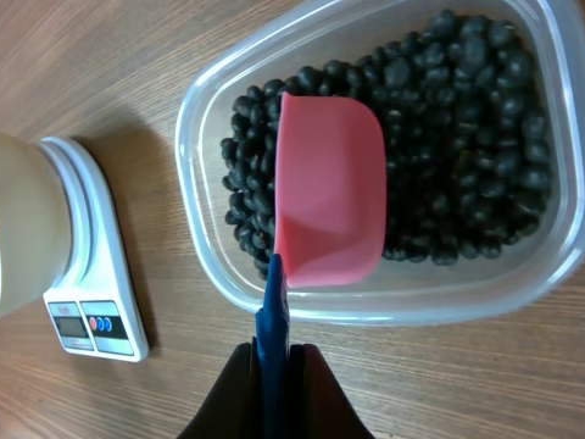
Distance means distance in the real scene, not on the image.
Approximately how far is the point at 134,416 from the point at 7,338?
318 mm

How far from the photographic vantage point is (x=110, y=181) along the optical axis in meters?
0.355

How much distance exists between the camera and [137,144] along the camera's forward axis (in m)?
0.325

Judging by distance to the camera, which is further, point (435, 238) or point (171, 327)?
point (171, 327)

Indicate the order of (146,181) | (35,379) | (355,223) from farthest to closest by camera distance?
(35,379) → (146,181) → (355,223)

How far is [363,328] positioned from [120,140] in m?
0.255

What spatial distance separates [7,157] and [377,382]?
304 mm

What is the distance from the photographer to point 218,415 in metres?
0.062

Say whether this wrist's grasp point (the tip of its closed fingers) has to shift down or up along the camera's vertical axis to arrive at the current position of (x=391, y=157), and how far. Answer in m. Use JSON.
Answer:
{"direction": "up", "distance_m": 0.059}

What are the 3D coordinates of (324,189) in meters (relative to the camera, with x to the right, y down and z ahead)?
(0.011, -0.010, 0.132)

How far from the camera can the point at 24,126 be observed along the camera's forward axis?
0.432 metres

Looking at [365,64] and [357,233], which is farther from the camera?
[365,64]

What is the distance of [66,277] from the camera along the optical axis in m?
0.343

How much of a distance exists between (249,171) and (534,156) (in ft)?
0.371

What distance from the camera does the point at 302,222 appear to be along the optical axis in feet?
0.430

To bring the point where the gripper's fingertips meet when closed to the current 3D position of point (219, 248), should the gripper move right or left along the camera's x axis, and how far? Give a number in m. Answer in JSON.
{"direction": "left", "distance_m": 0.033}

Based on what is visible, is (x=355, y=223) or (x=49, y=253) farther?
(x=49, y=253)

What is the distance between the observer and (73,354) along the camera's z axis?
45.6 centimetres

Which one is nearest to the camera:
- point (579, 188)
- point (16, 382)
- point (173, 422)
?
point (579, 188)

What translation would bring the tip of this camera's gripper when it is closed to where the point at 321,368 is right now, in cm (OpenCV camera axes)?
(0.9, -0.5, -1.7)

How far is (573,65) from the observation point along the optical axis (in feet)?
0.338

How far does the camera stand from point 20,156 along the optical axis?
298 mm

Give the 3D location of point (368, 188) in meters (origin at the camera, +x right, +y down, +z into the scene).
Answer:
(0.026, -0.011, 0.136)

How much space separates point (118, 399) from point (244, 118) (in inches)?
14.49

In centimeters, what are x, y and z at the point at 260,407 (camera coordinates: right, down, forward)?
(-0.6, 3.6, 7.6)

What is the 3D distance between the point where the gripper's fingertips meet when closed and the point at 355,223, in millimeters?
56

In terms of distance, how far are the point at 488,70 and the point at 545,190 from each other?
46 mm
